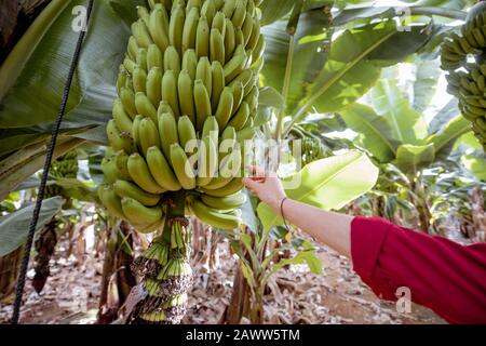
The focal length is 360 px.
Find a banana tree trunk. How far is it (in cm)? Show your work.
Location: (116, 274)
Edge pixels: (108, 323), (122, 222)
Size in the image = √((122 - 108)² + (323 - 222)²) = 102 px
True size ≈ 62.1 cm
Distance from the camera = focal length × true size / size in the image = 360 × 62.1 / 102 = 219.2 cm
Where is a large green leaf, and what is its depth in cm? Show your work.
Location: (327, 184)
Edge pixels: (258, 214), (373, 164)
Size in the image = √((373 - 258)² + (214 - 164)²) = 125 px
True size ≈ 44.6 cm
Distance from the camera = focal length × true size / size in the image = 360 × 44.6 / 125 = 128.4 cm
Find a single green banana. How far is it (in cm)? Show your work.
Location: (186, 95)
Edge pixels: (184, 69), (190, 120)
Size in the image = √((190 - 184)² + (120 - 69)²) = 51 px
True size ≈ 10.9 cm
Distance from the camera = focal length × true size / size in the image = 360 × 10.9 / 51 = 76.9 cm
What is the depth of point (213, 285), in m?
3.03
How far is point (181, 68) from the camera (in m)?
0.81
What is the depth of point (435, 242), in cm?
68.9
